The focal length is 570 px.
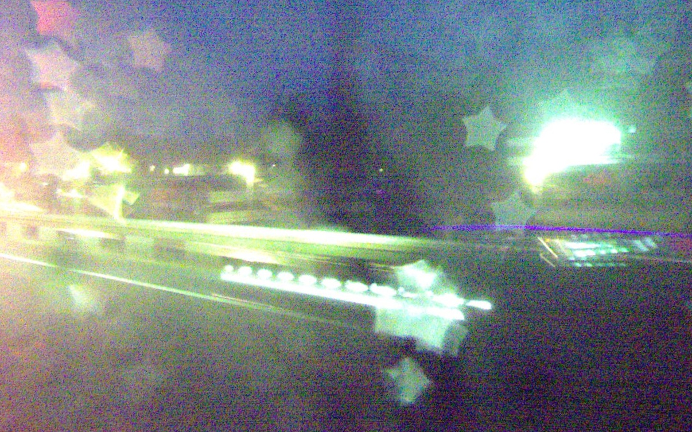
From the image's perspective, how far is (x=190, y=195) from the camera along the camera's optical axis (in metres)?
62.9

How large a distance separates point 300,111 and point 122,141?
15.4 metres

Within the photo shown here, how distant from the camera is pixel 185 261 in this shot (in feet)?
95.1

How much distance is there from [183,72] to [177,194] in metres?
65.9

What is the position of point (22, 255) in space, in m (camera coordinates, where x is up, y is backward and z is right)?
(-0.83, -11.96, -6.89)

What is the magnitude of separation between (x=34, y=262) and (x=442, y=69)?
1273 cm

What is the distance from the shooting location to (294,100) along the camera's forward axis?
166 ft

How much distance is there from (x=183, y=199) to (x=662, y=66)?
153ft

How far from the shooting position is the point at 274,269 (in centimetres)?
2700

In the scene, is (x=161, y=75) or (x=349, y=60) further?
(x=349, y=60)

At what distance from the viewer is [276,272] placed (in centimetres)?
2654

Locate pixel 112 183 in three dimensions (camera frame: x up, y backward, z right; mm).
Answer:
(2600, -46035, -19181)

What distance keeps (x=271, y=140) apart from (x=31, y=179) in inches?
1077

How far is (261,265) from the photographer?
27591mm

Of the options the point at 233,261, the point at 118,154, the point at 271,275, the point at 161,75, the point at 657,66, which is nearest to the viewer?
the point at 161,75

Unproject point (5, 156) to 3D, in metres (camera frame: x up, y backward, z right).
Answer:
(6.90, -66.88, -41.05)

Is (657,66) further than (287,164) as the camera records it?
No

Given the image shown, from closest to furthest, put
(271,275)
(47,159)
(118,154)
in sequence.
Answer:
(271,275) < (118,154) < (47,159)

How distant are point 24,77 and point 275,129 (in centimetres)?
4421

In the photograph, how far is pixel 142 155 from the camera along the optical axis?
4611 centimetres

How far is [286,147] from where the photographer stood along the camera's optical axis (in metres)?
49.0

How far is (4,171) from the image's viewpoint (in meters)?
67.4

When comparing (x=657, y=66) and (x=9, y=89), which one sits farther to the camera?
(x=657, y=66)
